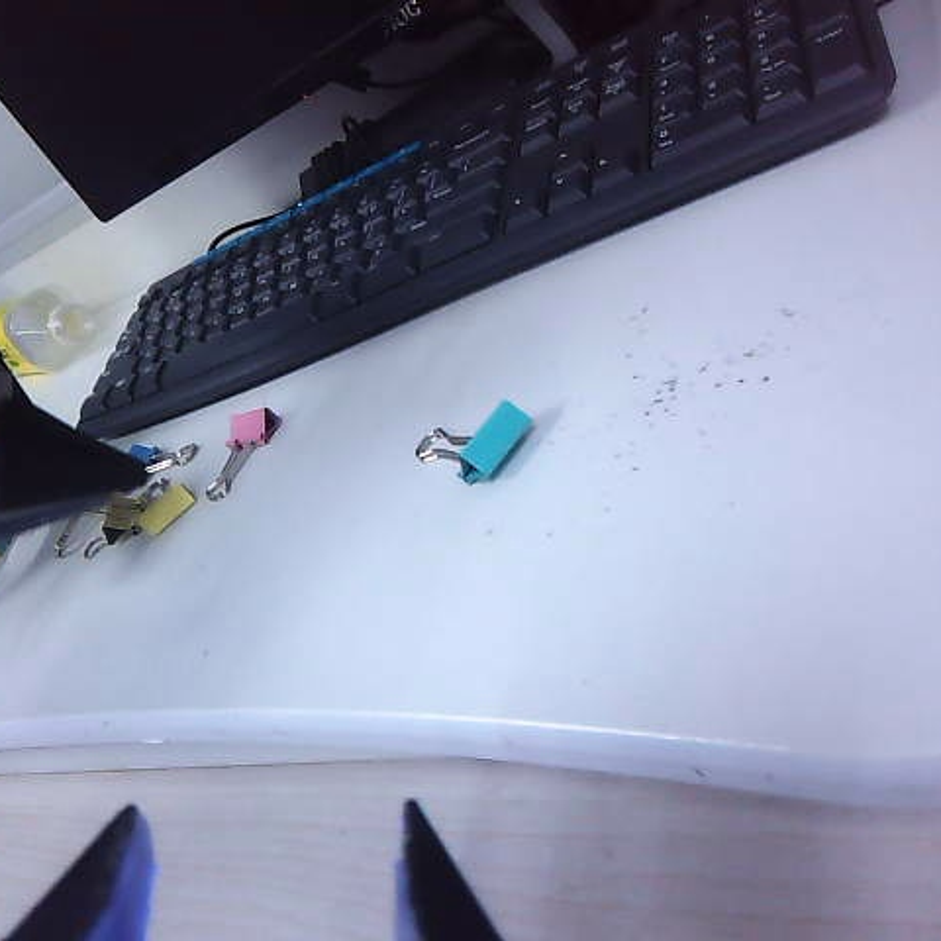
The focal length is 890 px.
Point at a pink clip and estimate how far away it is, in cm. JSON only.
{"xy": [253, 426], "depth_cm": 40.9}
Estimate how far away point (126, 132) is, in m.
0.56
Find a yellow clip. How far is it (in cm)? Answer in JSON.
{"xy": [175, 500], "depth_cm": 40.9}
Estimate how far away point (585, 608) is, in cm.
22.7
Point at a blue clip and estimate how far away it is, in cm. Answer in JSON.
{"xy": [483, 451], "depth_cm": 28.3}
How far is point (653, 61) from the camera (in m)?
0.39
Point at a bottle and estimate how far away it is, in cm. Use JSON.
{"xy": [40, 332], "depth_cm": 71.3}
